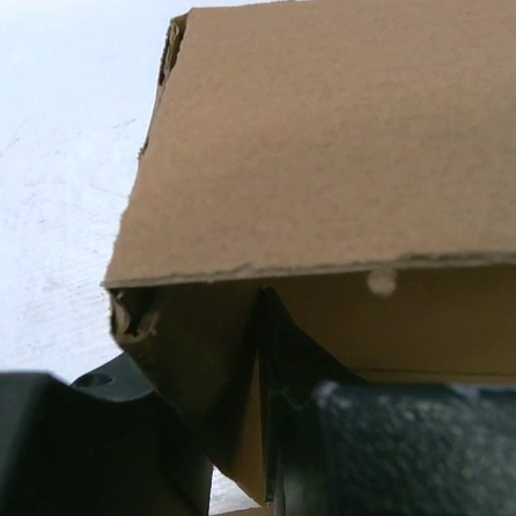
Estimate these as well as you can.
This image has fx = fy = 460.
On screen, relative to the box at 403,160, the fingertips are lower.
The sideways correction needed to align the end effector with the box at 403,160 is 2.8 centimeters to the right.
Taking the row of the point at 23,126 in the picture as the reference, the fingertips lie below it.
